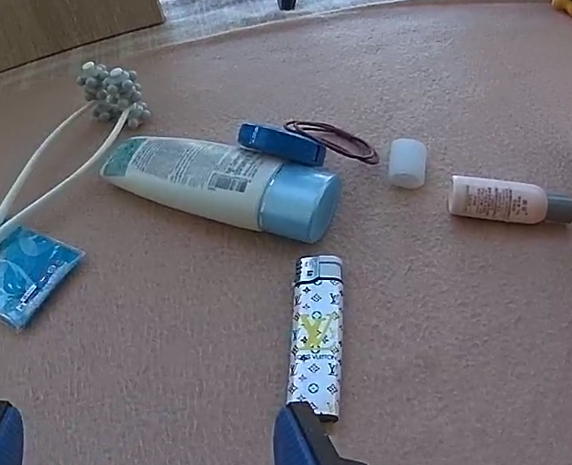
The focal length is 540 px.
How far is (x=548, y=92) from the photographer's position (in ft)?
1.13

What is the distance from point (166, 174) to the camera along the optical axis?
295mm

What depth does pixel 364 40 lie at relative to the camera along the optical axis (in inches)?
15.64

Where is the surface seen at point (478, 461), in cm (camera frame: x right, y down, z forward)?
(8.7, 9.2, 20.5)

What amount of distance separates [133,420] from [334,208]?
0.488ft

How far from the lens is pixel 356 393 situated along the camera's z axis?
0.23 meters

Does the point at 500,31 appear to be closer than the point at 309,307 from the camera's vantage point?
No

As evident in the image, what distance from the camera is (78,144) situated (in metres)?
0.36

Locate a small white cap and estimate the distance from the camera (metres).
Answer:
[408,162], 0.299 metres

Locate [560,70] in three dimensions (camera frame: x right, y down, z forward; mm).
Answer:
(214, -121, 357)

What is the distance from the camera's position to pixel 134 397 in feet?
0.78

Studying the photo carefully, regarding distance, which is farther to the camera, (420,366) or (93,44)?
(93,44)

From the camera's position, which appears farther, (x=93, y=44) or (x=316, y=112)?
(x=93, y=44)

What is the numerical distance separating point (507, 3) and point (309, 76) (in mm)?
211

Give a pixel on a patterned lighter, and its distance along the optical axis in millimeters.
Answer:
(315,340), 238 millimeters

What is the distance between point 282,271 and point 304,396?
0.240 feet

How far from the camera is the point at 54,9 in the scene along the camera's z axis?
1.411ft

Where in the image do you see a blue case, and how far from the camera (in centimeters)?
(281, 143), 28.3 centimeters

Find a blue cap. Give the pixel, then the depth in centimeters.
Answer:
(300, 203), 26.6 centimeters

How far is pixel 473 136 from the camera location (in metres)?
0.32

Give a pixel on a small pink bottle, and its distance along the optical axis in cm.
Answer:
(509, 201), 26.7 cm

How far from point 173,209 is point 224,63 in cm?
14.9
